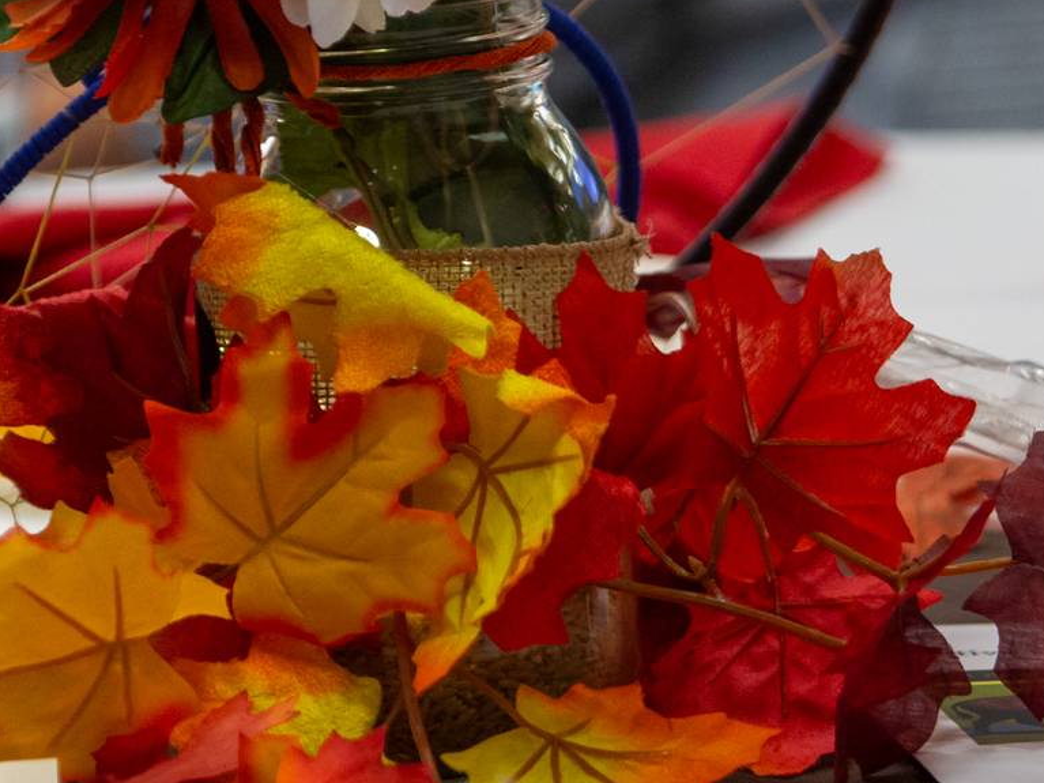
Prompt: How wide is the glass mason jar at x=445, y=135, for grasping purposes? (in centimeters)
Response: 7.2 cm

